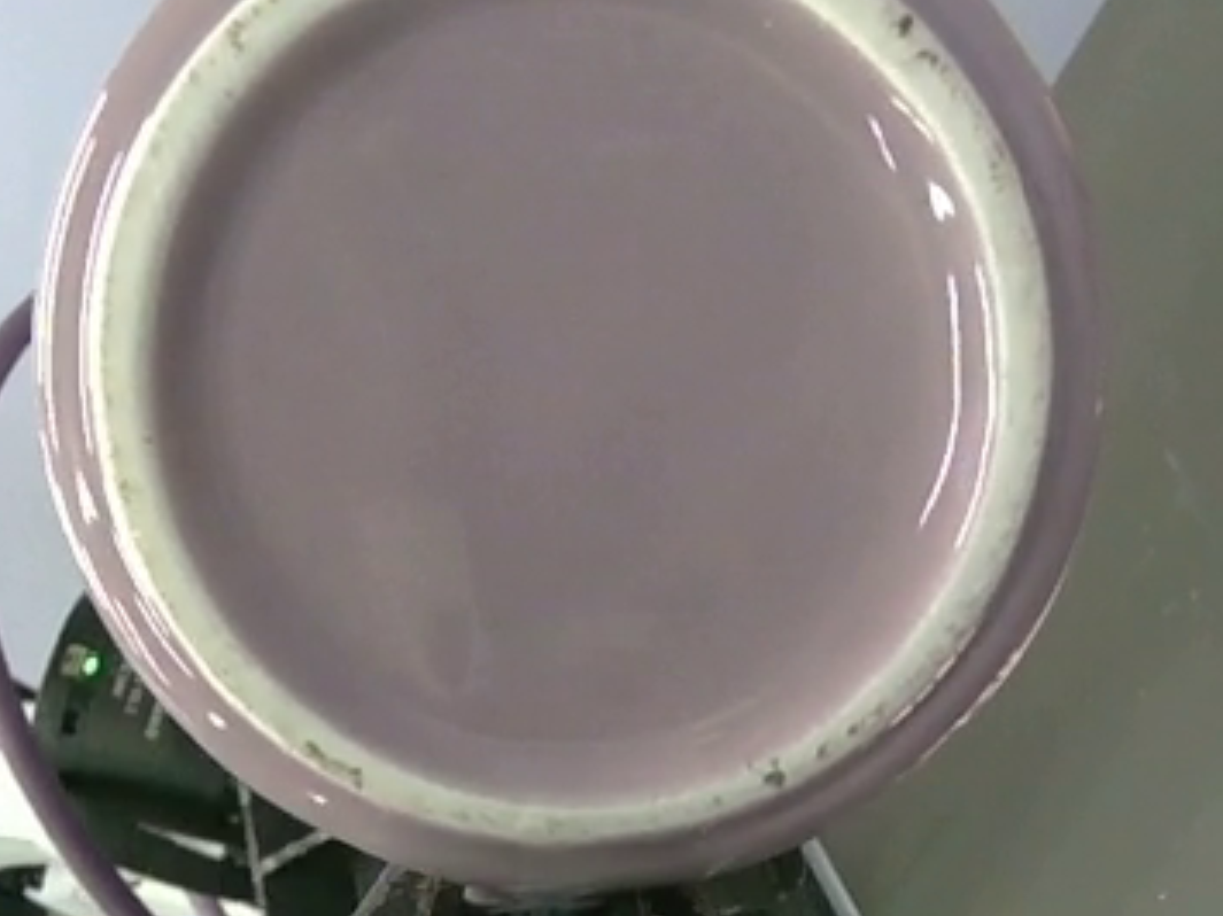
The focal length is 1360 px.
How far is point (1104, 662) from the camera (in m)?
0.495
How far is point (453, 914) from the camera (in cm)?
11.3
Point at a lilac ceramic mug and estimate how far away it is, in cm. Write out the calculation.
Location: (570, 311)
Edges: (43, 356), (1093, 356)
Apparent size = 1093 - 43 = 1050 px
Actual size ~ 7.7 cm
Distance = focal length * actual size / apparent size = 1360 * 7.7 / 1050 = 10.0 cm
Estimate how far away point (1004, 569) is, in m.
0.102
